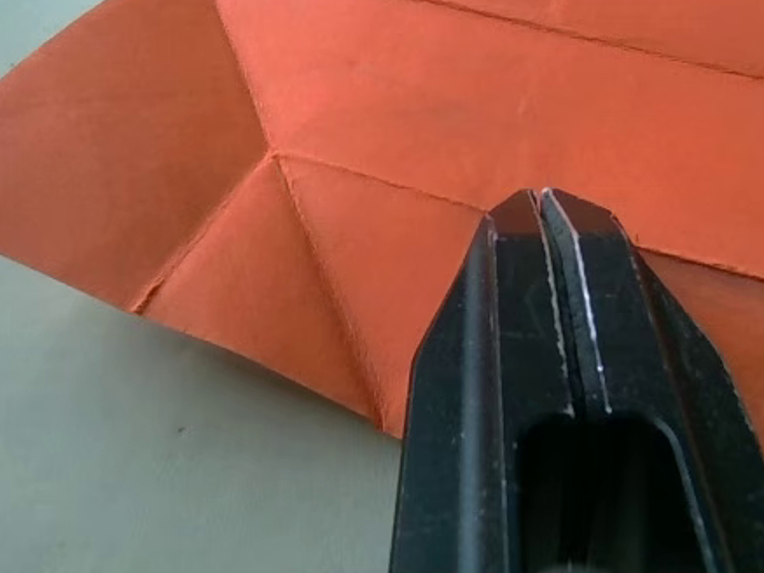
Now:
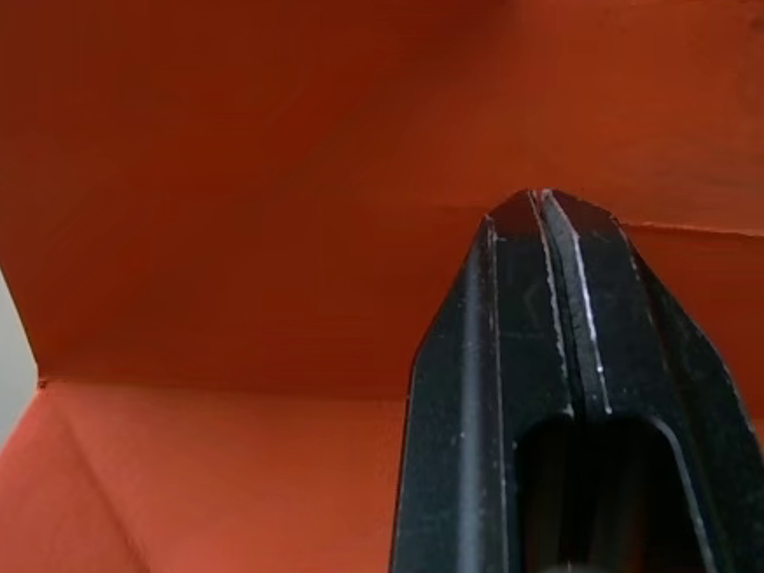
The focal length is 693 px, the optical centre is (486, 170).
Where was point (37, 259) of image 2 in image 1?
moved
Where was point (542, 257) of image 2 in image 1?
on the gripper
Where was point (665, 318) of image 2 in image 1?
on the gripper
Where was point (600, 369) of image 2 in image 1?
on the gripper
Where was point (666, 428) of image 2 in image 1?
on the gripper
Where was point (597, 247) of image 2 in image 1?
on the gripper
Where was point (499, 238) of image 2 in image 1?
on the gripper
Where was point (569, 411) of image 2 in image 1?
on the gripper
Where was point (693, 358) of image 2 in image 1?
on the gripper
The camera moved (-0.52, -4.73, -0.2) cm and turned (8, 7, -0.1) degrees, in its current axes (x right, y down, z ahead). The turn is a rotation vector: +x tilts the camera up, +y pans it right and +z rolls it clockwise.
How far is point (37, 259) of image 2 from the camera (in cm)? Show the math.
Match in image 1: it moved, so can't triangulate
Estimated depth: about 10.0 cm
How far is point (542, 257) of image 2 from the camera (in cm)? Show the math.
Match in image 1: it moves with the camera, so can't triangulate
Estimated depth: about 7.3 cm
